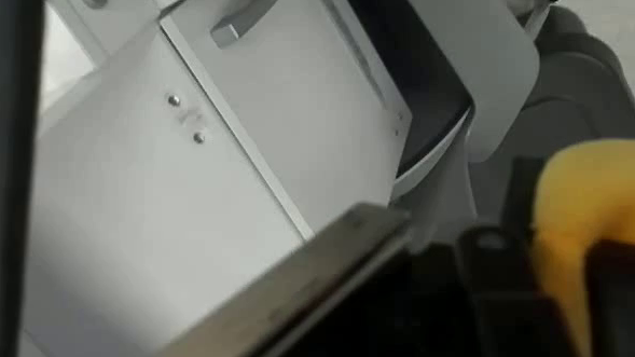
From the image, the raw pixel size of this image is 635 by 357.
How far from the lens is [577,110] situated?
1.06m

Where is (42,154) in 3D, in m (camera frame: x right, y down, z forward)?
(-0.192, -0.018, 0.579)

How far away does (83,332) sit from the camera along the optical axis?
2.171 ft

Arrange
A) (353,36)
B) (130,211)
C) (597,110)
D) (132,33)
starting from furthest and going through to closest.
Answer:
(597,110) → (353,36) → (130,211) → (132,33)

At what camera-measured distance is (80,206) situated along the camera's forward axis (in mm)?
597

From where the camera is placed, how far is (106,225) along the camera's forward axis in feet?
1.97

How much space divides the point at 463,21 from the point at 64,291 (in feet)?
1.24

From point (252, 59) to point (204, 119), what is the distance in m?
0.07

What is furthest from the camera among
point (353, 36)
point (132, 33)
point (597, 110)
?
point (597, 110)

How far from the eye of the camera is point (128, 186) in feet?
1.90

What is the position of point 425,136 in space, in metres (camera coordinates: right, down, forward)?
(0.115, -0.045, 0.829)

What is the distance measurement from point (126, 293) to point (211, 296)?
21.12 inches

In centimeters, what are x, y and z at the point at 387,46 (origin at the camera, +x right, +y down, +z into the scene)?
(7.2, -13.5, 80.2)

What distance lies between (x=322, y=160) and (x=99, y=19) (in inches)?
9.05

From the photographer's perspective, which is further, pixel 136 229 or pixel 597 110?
pixel 597 110

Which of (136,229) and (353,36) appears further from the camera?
(353,36)

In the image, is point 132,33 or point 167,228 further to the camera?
point 167,228

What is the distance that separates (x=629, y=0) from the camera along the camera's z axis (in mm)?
1224

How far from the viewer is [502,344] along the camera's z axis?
0.292 ft

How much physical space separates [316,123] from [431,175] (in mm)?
193

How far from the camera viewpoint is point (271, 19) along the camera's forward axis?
619mm

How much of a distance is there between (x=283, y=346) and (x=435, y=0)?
0.54 metres

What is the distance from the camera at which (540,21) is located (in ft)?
3.81
